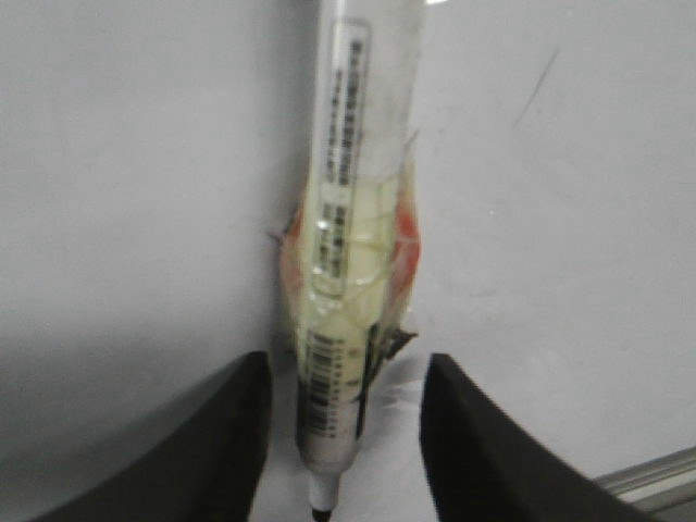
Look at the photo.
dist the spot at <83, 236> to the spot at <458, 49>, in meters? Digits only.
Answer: 0.08
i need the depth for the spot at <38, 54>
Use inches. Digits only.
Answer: 4
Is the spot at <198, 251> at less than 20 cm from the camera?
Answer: Yes
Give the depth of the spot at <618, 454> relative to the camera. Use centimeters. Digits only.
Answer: 17
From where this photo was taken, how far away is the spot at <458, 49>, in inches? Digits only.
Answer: 4
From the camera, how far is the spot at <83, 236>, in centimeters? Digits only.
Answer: 11
